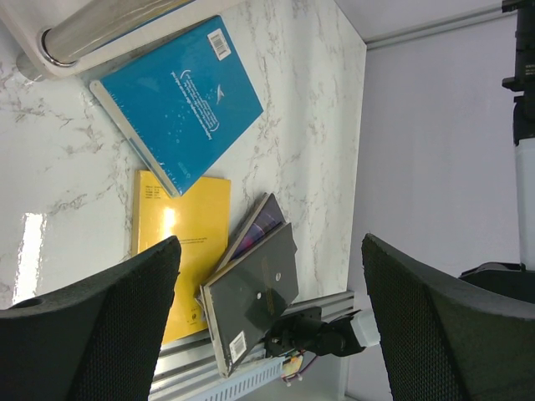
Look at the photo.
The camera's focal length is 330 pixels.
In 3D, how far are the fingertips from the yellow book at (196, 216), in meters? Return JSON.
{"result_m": 0.310}
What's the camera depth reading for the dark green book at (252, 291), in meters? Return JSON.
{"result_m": 0.487}
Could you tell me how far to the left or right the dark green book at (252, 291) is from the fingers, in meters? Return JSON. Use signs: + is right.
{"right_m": -0.028}
